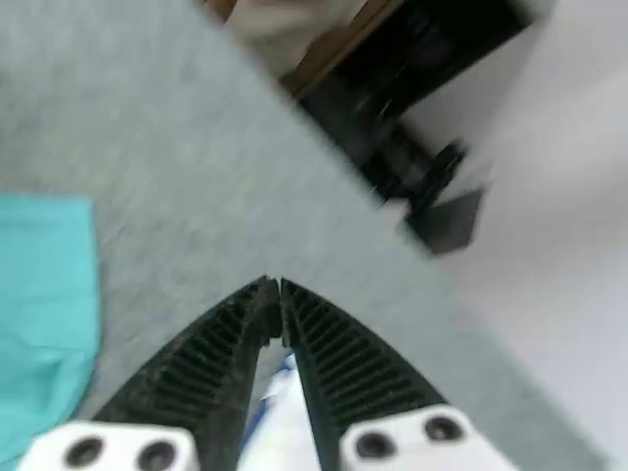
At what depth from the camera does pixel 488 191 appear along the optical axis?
1197 millimetres

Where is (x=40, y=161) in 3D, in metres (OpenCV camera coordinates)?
(-0.173, -0.044, 0.290)

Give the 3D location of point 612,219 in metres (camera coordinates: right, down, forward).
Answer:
(0.583, -0.020, 0.858)

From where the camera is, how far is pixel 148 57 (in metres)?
0.36

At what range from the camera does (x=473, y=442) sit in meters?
0.07

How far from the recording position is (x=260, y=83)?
42.3cm

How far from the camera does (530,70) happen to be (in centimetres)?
118.4

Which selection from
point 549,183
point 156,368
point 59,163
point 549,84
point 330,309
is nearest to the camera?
point 156,368

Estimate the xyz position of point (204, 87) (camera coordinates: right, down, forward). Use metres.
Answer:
(-0.090, -0.122, 0.385)

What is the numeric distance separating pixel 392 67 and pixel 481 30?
27.0 cm

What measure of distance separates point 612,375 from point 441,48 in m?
0.90

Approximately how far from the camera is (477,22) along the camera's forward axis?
1.11 m

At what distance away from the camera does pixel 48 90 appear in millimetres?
308

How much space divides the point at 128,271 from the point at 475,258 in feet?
3.00

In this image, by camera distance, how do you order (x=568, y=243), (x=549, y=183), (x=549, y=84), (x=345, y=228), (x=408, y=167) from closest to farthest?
(x=345, y=228)
(x=568, y=243)
(x=549, y=183)
(x=549, y=84)
(x=408, y=167)

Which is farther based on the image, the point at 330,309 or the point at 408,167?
the point at 408,167

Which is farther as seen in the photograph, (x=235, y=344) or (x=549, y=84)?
(x=549, y=84)

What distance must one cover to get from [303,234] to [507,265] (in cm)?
72.2

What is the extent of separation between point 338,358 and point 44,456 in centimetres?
5.6

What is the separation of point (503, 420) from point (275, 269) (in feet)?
1.00

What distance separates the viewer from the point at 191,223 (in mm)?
337

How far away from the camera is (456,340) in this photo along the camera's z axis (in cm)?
46.7

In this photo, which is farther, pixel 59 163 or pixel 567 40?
pixel 567 40
